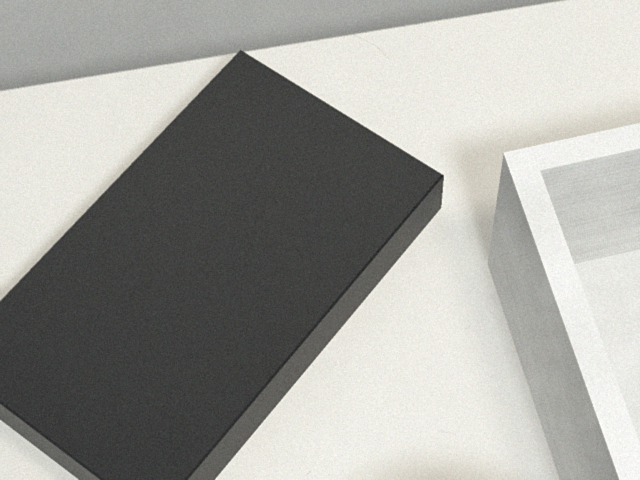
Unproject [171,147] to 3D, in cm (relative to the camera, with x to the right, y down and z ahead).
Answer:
(-5.4, -3.4, 55.6)

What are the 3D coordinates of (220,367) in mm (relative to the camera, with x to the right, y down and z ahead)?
(-33, 43, 512)

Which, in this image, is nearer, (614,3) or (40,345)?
(40,345)

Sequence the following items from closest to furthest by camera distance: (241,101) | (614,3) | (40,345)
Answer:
(40,345)
(241,101)
(614,3)

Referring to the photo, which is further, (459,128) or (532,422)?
(459,128)

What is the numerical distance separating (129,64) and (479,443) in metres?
0.300

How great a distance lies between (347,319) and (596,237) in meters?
0.092

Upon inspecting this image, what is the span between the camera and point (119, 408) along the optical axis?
0.506 meters

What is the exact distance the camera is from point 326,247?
53.4 centimetres

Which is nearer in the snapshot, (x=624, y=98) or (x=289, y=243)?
(x=289, y=243)

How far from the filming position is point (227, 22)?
721 millimetres

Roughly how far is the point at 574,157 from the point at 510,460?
0.107 m

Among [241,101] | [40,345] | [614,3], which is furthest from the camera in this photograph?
[614,3]

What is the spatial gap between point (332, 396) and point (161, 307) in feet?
0.220

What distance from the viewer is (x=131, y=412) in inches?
19.89

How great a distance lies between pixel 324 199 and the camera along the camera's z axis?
0.543 metres

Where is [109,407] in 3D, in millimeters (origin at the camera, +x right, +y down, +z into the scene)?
(-69, 55, 506)

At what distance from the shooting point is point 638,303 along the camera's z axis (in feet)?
1.783

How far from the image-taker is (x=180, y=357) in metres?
0.514

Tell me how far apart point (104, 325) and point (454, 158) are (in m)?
0.149

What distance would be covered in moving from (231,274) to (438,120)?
0.112 meters

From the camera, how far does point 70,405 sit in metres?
0.507

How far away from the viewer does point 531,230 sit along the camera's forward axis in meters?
0.477
